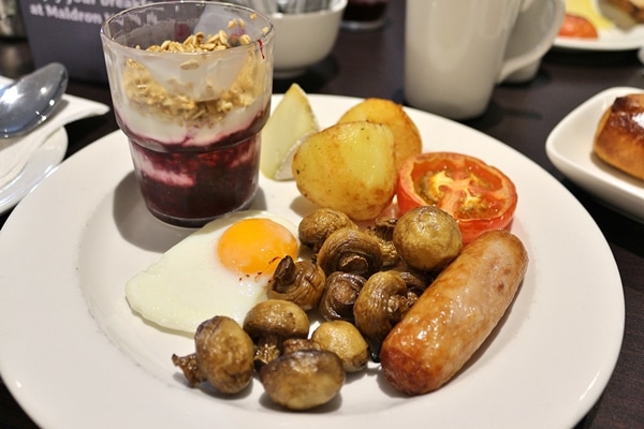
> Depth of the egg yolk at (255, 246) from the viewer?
about 40.3 centimetres
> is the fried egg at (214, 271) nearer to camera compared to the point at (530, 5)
yes
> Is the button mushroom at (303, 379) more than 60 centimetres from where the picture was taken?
no
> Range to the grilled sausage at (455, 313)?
about 34.3 centimetres
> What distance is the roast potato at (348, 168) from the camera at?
about 42.3 centimetres
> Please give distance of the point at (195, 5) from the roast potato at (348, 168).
about 11.7 centimetres
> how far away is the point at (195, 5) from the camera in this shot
about 45.0 centimetres
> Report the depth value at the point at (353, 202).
about 42.8 centimetres
